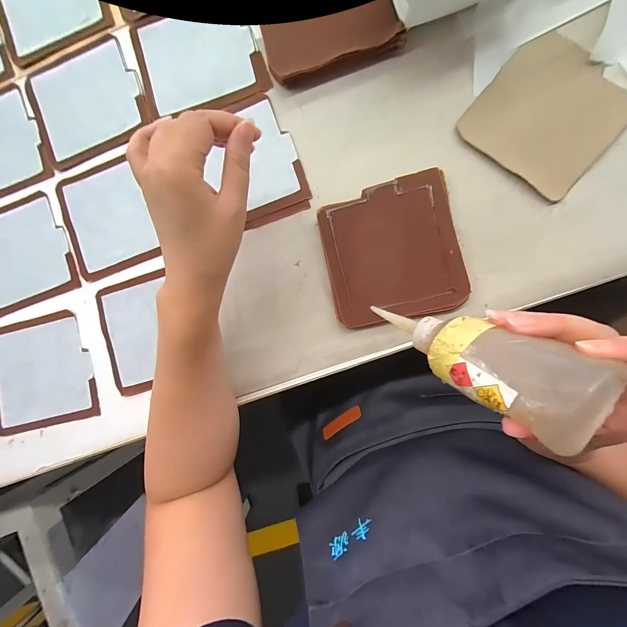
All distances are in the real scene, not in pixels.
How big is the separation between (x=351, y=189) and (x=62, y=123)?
341 millimetres

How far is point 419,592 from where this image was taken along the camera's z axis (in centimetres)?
17.5

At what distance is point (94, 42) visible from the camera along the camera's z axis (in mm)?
324

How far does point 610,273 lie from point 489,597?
29.2cm

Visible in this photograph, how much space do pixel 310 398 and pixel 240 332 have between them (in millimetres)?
205

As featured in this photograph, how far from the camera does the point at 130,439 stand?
341mm

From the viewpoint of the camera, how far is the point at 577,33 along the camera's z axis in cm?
26.9

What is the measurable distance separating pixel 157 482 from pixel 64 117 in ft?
1.343

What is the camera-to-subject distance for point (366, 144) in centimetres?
29.9

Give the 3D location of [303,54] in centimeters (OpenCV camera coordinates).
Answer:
(-1.0, -26.1, 28.7)

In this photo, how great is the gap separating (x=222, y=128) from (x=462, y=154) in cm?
23.4

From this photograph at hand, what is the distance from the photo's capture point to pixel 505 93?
280 mm

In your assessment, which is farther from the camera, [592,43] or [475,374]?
[592,43]

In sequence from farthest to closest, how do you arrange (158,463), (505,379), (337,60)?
(337,60), (158,463), (505,379)

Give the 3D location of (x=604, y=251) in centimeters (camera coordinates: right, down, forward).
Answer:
(28.4, -6.1, 27.6)

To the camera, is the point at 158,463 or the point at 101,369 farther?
the point at 101,369

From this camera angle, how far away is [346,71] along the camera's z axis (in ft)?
0.972

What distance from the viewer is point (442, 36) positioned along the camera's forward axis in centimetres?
28.7

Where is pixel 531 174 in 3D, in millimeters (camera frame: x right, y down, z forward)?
(213, -136, 278)

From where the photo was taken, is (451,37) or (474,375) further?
(451,37)

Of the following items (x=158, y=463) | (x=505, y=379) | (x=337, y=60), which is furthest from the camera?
(x=337, y=60)

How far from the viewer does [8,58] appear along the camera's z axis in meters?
0.331

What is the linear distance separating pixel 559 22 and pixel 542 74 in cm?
3.9
